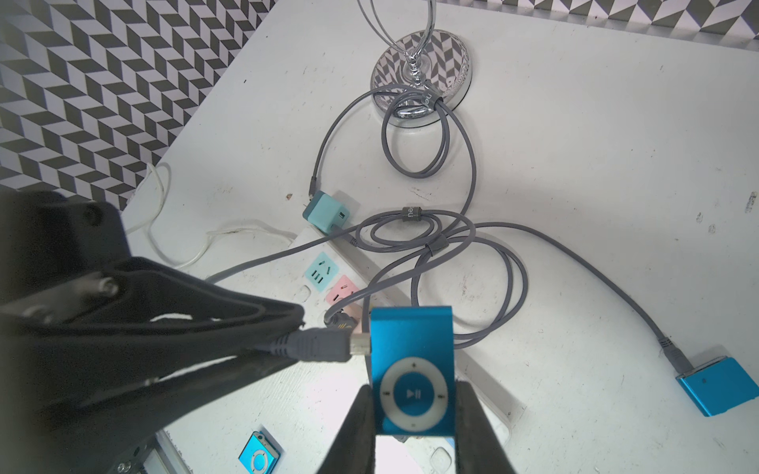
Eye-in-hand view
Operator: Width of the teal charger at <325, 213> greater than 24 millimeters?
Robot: yes
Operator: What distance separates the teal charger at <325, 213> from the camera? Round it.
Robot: approx. 0.34 meters
